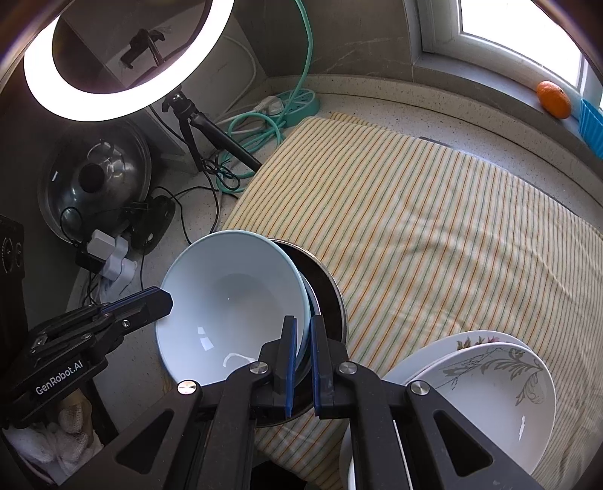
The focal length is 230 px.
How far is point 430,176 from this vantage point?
23.2 cm

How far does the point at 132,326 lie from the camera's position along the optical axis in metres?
0.11

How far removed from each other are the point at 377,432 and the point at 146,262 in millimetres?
459

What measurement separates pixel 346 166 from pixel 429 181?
10.4cm

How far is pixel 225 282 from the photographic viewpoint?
16.3cm

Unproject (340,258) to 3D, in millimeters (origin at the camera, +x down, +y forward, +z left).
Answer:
(-4, 228, -37)

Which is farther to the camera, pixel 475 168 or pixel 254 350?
pixel 475 168

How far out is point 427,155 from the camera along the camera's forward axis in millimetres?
244

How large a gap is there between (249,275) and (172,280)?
0.193ft

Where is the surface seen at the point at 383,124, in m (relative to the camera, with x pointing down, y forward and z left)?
(-0.234, 0.328, -0.138)

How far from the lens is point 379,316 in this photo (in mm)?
197

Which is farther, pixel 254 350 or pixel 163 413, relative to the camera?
pixel 254 350

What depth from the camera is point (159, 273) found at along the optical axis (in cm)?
35.1

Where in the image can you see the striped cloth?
[433, 226]

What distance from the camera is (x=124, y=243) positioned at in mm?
366

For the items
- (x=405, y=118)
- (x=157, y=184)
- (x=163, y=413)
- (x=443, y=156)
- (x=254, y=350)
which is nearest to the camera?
(x=163, y=413)

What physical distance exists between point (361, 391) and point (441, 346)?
12.2cm

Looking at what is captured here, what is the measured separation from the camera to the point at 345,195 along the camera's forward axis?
0.832 feet
